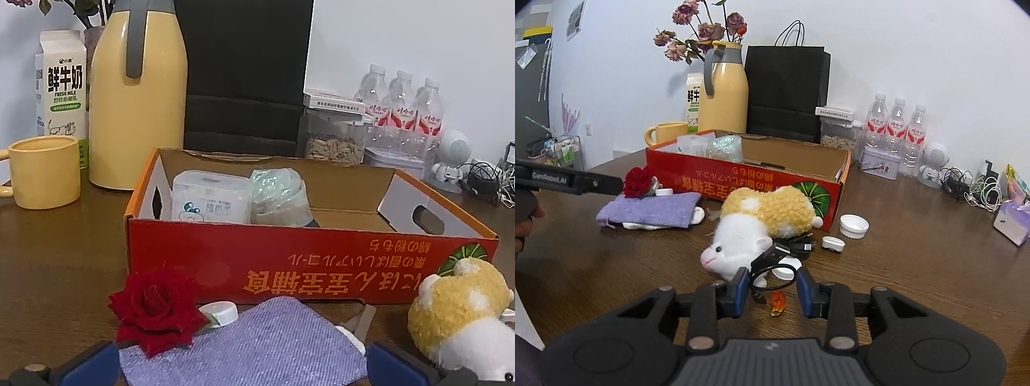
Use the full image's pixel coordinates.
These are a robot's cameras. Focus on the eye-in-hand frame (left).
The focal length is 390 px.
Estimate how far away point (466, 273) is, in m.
0.264
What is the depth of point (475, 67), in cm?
68.8
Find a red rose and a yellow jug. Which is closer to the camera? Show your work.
Red rose: pixel (155, 311), depth ≈ 22.2 cm
Yellow jug: pixel (137, 98), depth ≈ 45.8 cm
Depths: 22.2 < 45.8
Answer: red rose
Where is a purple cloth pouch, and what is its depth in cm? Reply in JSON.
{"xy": [257, 384], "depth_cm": 21.1}
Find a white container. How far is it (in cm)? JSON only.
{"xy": [212, 205], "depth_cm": 30.2}
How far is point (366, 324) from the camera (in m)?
0.286
